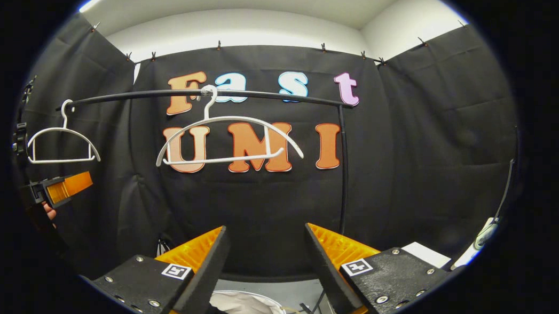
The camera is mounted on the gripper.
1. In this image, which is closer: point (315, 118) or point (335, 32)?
point (315, 118)
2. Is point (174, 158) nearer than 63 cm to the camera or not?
no
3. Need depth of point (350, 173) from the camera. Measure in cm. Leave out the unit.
114.6
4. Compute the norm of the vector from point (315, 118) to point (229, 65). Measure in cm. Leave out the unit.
77.6
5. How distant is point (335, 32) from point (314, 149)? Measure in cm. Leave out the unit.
200.9
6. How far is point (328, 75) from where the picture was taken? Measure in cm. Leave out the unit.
114.6
